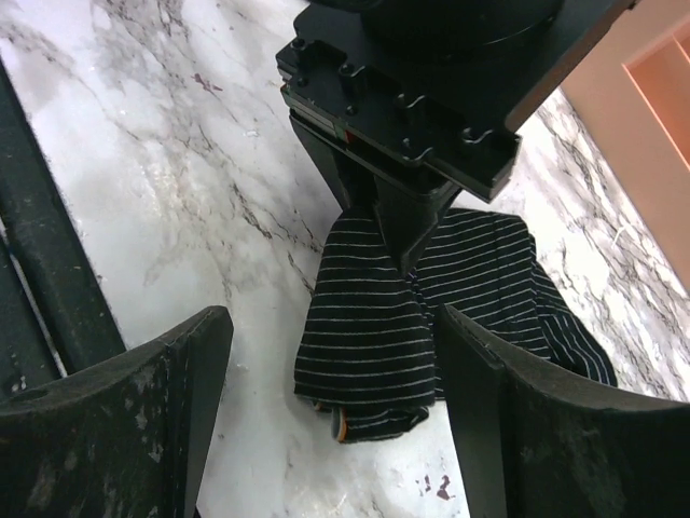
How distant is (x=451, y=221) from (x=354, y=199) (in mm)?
75

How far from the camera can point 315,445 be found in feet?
0.572

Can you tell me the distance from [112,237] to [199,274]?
0.037 metres

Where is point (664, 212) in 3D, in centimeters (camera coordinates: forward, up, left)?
(29.4, 3.5, -22.3)

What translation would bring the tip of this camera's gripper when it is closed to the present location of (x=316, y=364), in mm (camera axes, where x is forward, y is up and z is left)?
(10, -19, 6)

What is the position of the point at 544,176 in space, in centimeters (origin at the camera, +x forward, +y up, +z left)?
(28.1, 5.7, -13.2)

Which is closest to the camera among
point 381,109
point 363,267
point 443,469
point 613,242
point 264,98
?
point 381,109

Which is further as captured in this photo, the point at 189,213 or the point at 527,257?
the point at 527,257

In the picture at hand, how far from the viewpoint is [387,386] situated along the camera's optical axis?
15.5 cm

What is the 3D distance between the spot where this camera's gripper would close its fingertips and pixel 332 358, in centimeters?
1.9

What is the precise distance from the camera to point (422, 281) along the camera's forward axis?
201 mm

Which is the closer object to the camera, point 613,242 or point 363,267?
point 363,267

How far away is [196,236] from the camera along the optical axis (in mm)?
181

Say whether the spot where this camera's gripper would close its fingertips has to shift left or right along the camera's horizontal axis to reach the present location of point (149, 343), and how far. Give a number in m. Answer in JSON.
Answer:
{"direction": "left", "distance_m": 0.044}

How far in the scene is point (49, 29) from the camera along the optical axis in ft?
0.603

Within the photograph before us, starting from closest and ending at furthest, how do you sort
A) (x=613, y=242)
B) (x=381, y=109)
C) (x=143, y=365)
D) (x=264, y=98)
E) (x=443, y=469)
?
(x=143, y=365), (x=381, y=109), (x=443, y=469), (x=264, y=98), (x=613, y=242)

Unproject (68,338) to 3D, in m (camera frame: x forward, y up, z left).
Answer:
(0.156, -0.028, 0.104)

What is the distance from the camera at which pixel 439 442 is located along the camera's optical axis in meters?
0.195

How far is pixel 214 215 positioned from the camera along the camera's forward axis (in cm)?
18.7

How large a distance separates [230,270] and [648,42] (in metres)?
0.293

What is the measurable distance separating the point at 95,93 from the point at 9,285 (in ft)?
0.292

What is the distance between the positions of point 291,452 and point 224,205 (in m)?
0.109

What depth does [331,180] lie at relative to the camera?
0.162 metres

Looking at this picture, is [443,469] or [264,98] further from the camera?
[264,98]

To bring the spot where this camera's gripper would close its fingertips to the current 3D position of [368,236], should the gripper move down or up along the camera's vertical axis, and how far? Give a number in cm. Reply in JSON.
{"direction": "up", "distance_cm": 2.9}

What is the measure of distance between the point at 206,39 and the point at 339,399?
187 millimetres

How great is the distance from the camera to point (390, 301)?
165 millimetres
